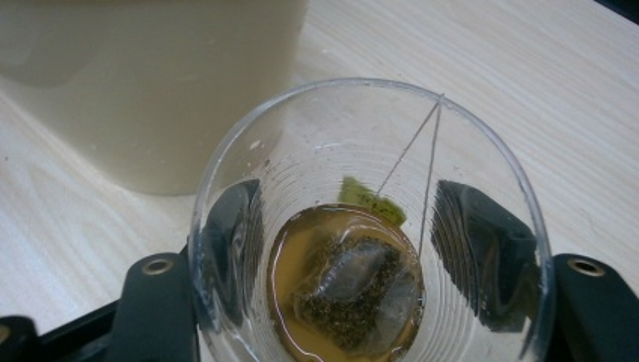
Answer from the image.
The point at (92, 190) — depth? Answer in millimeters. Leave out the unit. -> 185
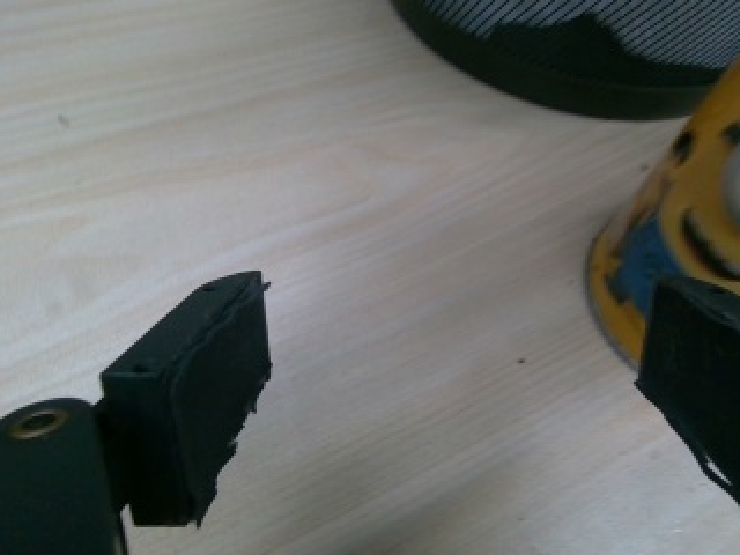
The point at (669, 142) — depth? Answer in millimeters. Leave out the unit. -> 188
